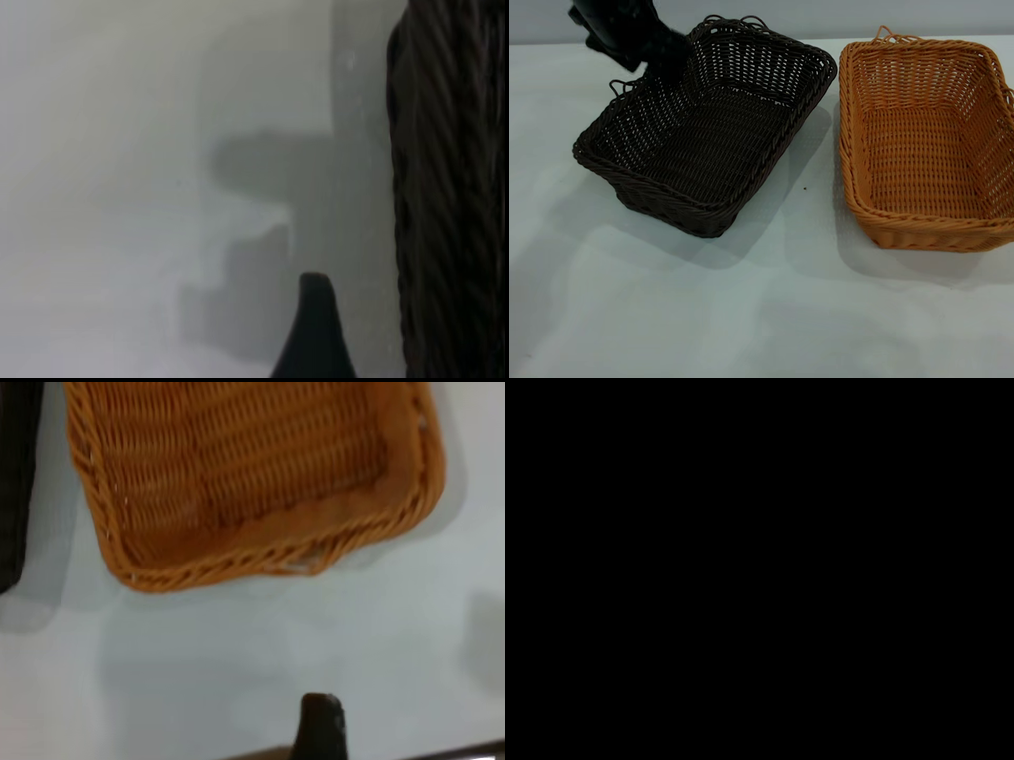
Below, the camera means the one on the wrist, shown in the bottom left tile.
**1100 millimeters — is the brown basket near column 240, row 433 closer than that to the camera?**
Yes.

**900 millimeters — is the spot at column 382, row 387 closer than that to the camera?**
Yes.

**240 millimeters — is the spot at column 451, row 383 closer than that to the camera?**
No.

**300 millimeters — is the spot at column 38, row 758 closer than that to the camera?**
No.

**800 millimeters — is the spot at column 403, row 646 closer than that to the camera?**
Yes.

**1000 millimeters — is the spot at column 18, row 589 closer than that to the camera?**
Yes.

